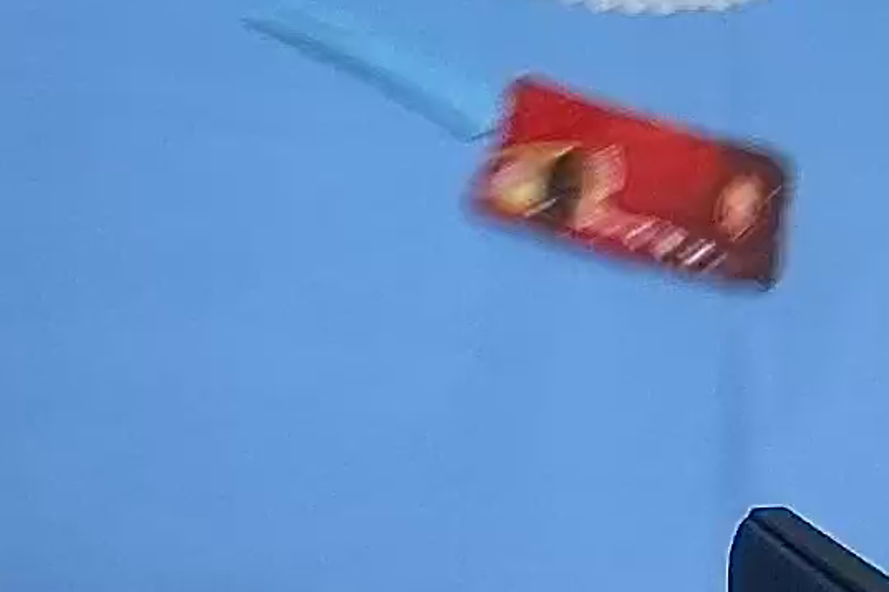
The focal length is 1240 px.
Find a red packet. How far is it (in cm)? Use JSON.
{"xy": [604, 178], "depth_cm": 45.1}
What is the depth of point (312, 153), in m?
0.449
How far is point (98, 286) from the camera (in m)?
0.396
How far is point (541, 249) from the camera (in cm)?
42.3
